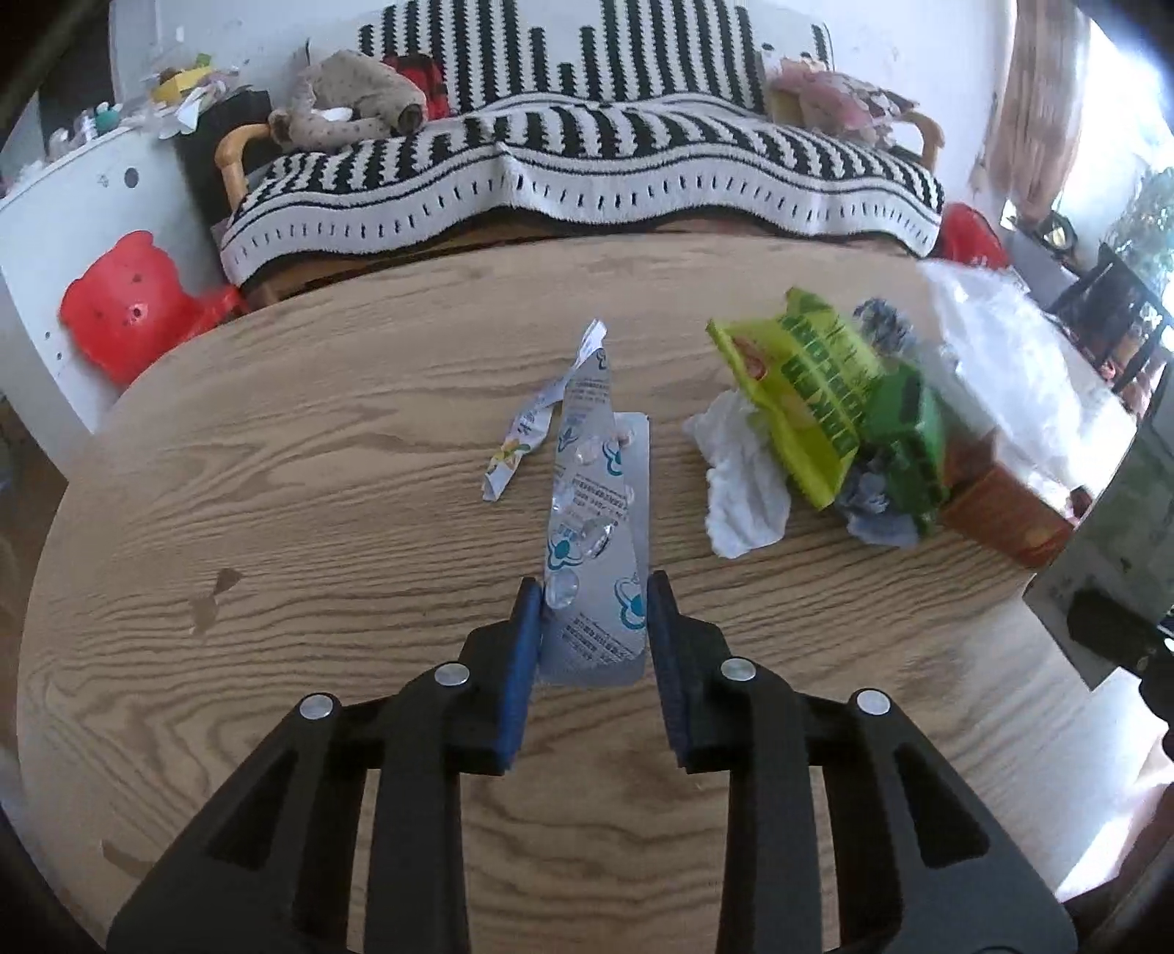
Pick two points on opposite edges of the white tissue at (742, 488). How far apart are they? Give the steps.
Actual size ≈ 6.3 cm
Edge pixels: (721, 393), (756, 549)
Size in the image = √((756 - 721)² + (549 - 393)²) = 160 px
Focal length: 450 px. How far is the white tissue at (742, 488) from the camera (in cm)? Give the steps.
Distance from the camera = focal length × actual size / size in the image = 450 × 6.3 / 160 = 17.7 cm
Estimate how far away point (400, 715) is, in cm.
6.6
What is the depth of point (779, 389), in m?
0.15
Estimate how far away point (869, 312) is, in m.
0.24
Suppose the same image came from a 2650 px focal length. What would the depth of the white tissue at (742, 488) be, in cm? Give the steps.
Distance from the camera = focal length × actual size / size in the image = 2650 × 6.3 / 160 = 104.3 cm
